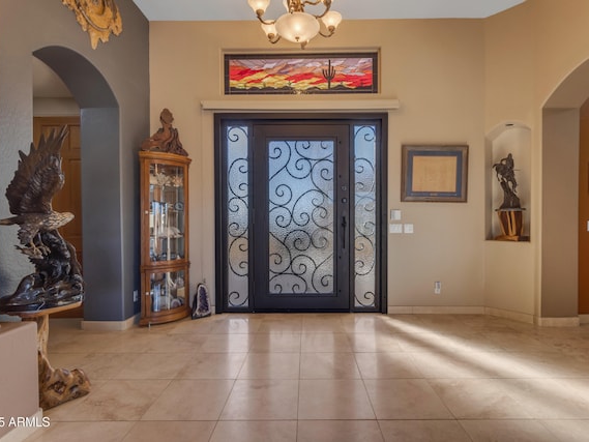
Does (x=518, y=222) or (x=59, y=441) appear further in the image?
(x=518, y=222)

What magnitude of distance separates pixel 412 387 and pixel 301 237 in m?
2.38

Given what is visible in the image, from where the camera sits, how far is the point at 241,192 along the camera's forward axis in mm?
4529

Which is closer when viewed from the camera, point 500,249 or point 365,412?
point 365,412

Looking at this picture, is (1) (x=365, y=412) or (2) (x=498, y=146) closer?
(1) (x=365, y=412)

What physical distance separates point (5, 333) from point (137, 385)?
1.04 m

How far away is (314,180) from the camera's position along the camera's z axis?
4.47 m

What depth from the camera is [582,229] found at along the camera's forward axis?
13.1 feet

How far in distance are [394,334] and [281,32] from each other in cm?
305

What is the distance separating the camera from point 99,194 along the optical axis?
3844 millimetres

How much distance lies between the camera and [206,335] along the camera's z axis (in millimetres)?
3681

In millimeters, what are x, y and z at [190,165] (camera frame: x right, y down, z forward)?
(-1317, -715, 4488)

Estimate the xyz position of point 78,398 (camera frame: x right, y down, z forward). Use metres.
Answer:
(-1.50, 1.23, 2.47)

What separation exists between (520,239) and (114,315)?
15.6 feet

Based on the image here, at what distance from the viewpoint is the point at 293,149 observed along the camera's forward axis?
14.7 ft

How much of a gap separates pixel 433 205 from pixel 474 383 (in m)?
2.32

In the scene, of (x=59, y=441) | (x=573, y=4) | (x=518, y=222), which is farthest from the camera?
(x=518, y=222)

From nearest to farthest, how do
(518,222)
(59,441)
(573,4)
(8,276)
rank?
(59,441) < (8,276) < (573,4) < (518,222)

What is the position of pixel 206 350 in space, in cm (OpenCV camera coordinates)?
(-82, 121, 328)

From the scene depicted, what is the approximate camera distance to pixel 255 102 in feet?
14.3

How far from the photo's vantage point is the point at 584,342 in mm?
3327

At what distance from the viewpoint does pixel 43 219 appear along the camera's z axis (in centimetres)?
212

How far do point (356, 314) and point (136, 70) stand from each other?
13.0ft
